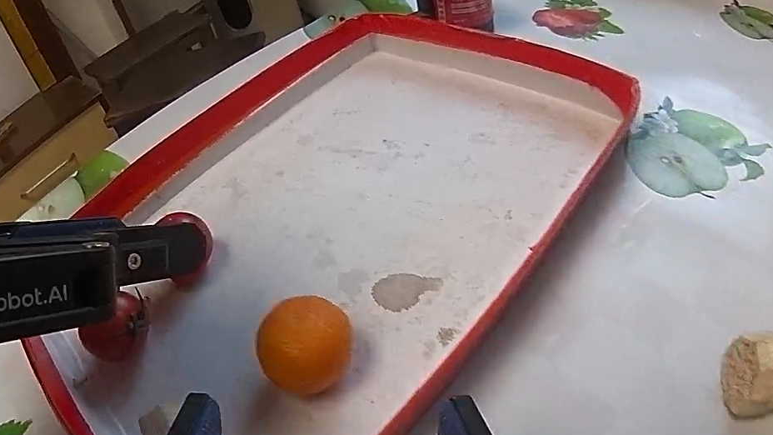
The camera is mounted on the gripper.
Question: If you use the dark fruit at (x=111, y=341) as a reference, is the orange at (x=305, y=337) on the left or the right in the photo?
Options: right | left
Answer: right

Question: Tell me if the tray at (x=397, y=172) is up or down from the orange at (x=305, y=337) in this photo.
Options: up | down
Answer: up

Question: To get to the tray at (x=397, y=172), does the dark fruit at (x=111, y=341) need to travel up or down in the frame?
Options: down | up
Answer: up

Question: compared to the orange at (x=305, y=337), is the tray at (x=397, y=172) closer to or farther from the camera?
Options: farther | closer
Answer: farther

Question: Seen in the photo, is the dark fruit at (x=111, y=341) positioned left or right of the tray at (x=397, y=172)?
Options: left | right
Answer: left

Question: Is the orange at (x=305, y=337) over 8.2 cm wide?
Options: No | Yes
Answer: No

